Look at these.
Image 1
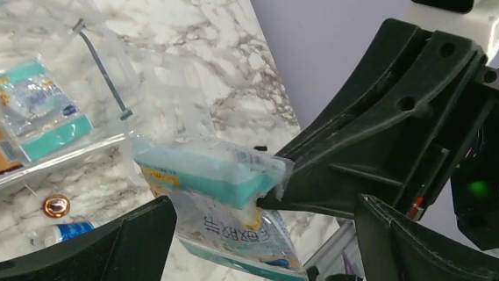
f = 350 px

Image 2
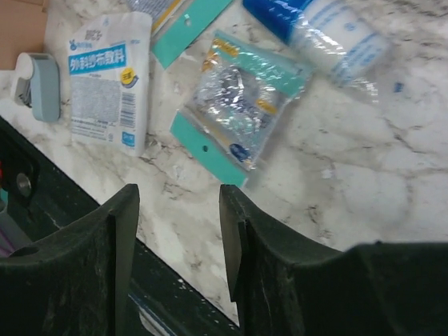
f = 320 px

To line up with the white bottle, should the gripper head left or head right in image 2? right
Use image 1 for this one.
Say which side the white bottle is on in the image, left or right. left
